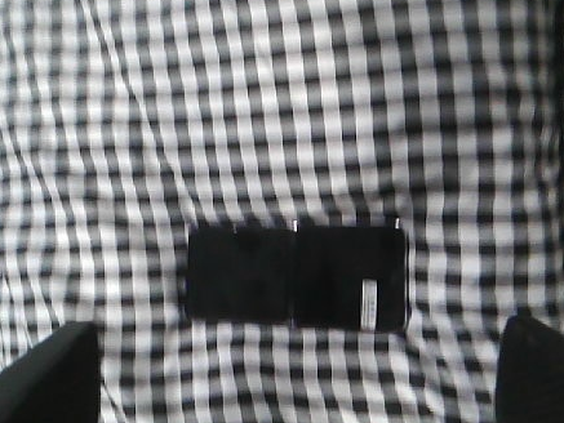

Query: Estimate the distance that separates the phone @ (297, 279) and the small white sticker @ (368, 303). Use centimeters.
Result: The distance is about 5.3 centimeters.
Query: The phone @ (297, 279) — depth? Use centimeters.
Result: I'd estimate 44.6 centimeters.
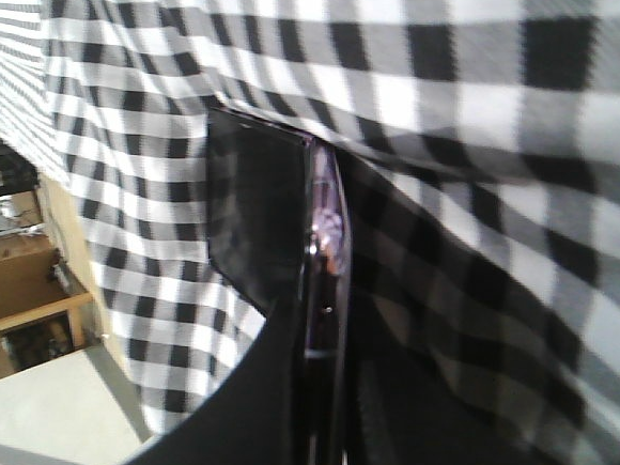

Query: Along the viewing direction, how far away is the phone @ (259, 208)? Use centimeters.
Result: Roughly 18.1 centimeters.
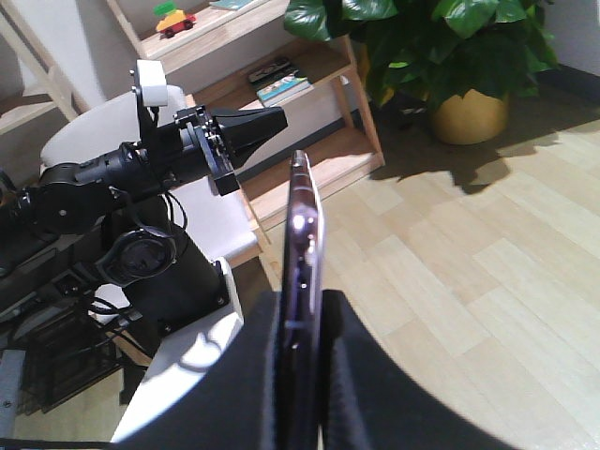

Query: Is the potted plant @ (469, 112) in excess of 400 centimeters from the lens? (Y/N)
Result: N
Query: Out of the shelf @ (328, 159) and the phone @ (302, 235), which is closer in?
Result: Going with the phone.
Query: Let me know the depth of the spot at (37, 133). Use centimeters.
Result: It's about 175.0 centimeters away.
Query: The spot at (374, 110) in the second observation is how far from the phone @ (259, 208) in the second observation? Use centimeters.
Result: roughly 7.8 centimeters
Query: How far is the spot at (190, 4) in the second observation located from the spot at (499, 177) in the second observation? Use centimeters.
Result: Straight line: 11.6 centimeters.
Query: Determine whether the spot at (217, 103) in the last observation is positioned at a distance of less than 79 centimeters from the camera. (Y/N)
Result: N
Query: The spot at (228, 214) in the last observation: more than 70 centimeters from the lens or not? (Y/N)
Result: Y
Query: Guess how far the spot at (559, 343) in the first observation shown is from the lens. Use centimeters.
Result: About 10.6 centimeters.
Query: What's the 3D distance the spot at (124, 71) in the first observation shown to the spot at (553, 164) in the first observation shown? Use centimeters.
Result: That's roughly 31.5 centimeters.
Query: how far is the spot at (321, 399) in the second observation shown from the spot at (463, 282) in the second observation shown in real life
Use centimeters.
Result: Estimated: 5.1 centimeters.
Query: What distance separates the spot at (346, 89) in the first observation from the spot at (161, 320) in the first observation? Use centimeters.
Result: Roughly 21.5 centimeters.
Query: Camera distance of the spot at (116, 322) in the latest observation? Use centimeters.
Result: Its depth is about 68.7 centimeters.
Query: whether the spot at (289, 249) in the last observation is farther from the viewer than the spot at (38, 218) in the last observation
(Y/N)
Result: N
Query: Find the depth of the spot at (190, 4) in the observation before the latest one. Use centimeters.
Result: That's 16.5 centimeters.
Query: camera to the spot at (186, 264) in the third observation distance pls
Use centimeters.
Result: About 55.3 centimeters.
